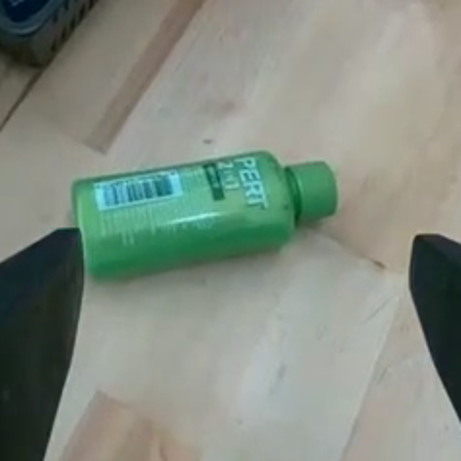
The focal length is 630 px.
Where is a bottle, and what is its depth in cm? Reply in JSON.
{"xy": [218, 209], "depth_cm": 22.7}
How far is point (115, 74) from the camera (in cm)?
27.8
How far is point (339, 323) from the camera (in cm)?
24.0
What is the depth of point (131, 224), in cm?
22.3
